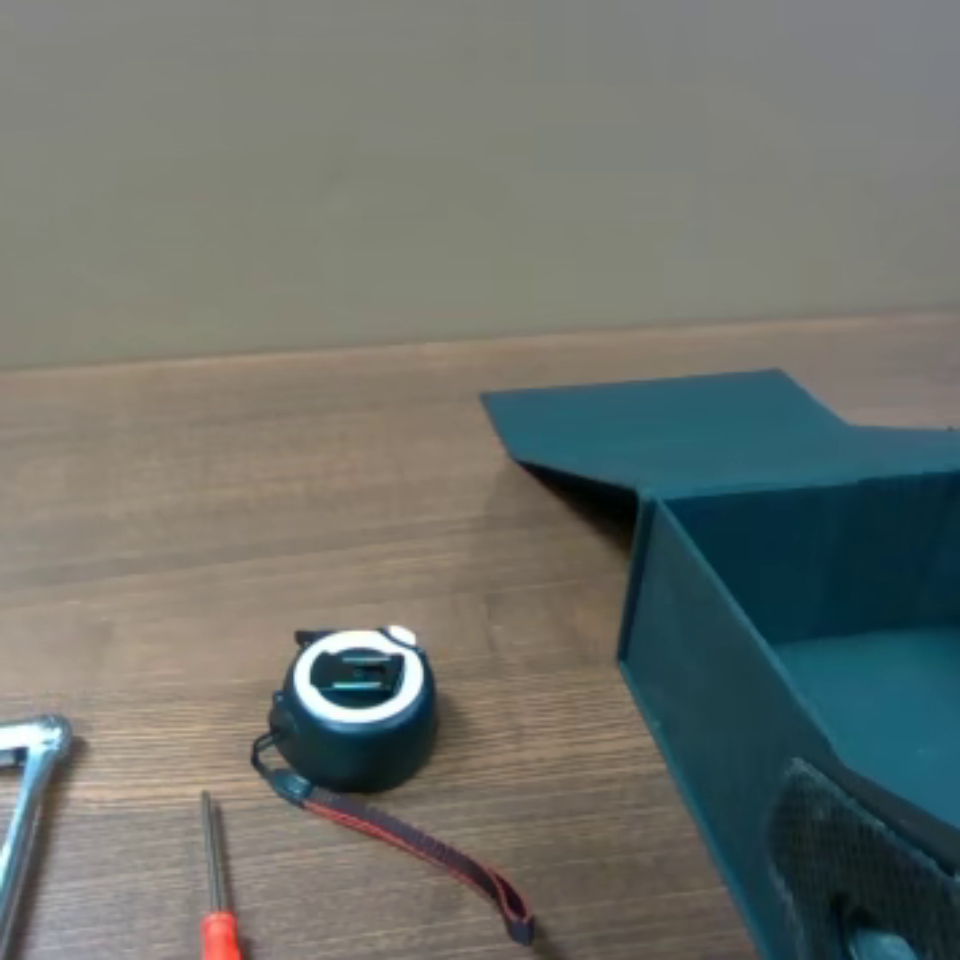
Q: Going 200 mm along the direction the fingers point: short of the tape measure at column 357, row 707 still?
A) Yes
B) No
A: B)
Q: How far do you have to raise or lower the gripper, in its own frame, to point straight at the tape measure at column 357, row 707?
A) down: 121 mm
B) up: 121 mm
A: A)
